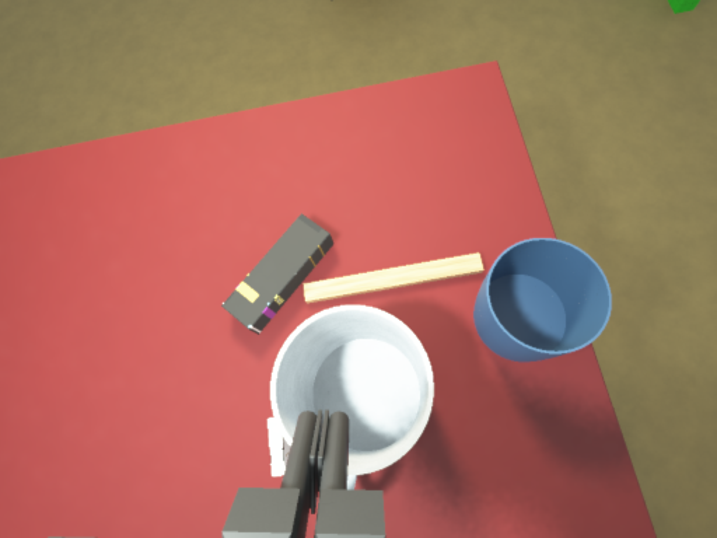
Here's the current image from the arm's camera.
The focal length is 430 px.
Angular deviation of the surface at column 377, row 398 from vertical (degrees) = 90 degrees
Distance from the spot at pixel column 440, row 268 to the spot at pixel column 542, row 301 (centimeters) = 9.2 centimetres
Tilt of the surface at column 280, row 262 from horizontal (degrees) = 0 degrees
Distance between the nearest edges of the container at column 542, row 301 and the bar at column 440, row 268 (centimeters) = 1.1 centimetres
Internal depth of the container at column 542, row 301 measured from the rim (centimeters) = 7.5 centimetres
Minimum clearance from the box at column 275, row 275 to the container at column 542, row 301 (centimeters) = 14.0 centimetres
